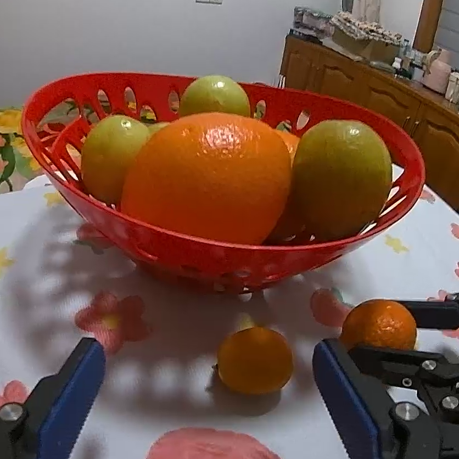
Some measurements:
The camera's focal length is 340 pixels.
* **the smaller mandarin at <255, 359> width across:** 3.9 centimeters.
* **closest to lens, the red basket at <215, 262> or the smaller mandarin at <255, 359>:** The red basket.
